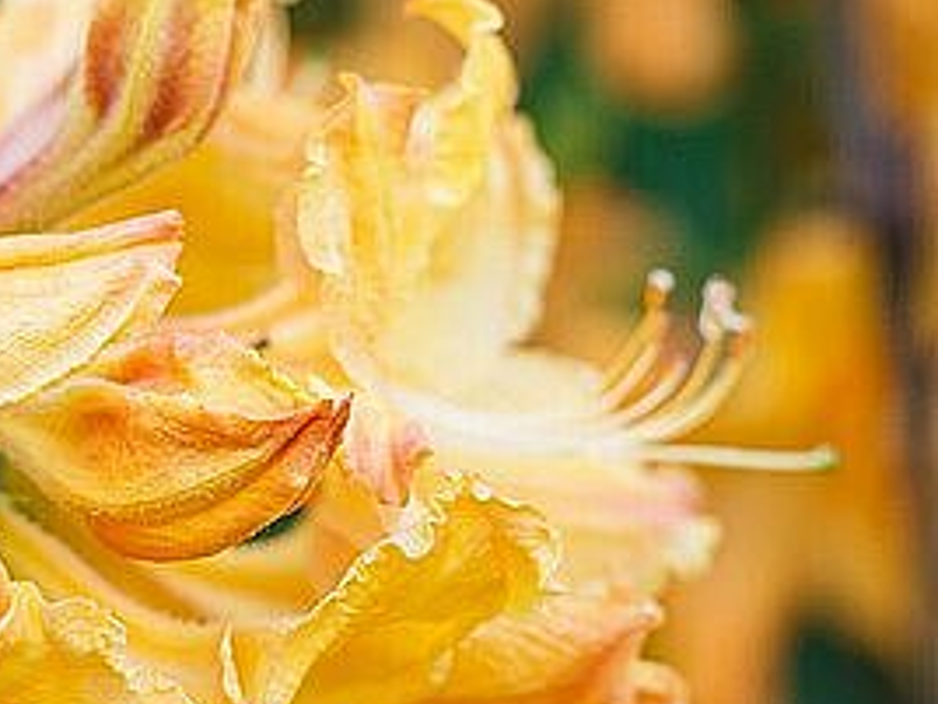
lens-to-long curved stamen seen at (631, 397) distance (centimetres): 40.4
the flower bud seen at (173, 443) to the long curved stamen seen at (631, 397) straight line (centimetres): 8.4
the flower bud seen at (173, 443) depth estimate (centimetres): 33.0
